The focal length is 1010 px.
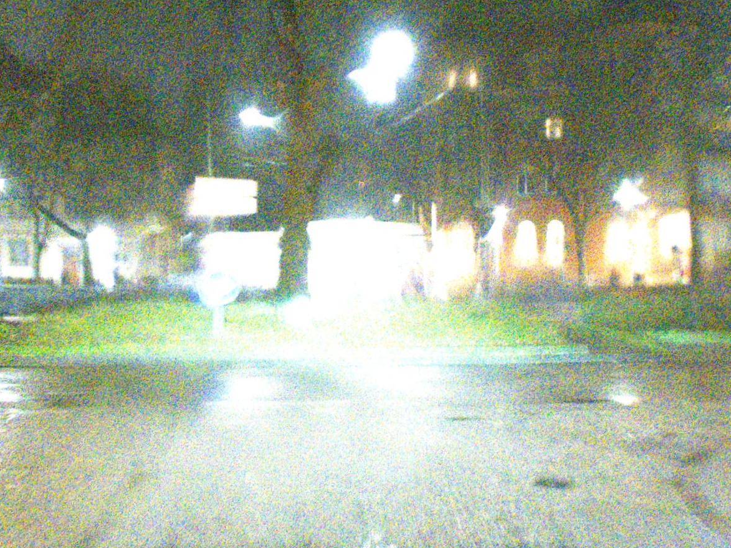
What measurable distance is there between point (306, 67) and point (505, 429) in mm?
11572

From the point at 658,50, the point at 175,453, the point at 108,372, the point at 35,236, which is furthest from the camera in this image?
the point at 35,236

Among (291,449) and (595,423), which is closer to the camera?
(291,449)

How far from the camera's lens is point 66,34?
21781 millimetres

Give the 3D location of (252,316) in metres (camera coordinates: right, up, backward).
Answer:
(-2.00, -0.71, -17.65)

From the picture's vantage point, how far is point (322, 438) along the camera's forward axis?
9.21 metres

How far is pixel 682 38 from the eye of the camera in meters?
21.4

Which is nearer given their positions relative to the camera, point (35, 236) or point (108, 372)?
point (108, 372)

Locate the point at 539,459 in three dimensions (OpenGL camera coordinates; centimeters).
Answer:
(142, -144, -825)

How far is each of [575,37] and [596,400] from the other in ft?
30.9

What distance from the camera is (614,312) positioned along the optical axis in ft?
75.1

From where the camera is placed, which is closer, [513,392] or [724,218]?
[513,392]

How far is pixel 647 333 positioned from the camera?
66.8 ft

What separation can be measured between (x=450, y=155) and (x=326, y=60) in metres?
3.51

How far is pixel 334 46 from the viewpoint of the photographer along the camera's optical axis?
1895 centimetres

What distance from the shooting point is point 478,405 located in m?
11.6

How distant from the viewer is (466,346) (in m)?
17.5

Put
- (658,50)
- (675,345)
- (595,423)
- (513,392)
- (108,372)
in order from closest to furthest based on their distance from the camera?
(595,423), (513,392), (108,372), (675,345), (658,50)

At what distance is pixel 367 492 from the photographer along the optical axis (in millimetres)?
7133

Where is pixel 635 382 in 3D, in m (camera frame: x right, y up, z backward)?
(3.64, -1.39, -13.71)

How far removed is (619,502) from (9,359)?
13.3 meters

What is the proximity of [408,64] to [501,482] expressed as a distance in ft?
54.3

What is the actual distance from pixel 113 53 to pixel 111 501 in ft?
45.5
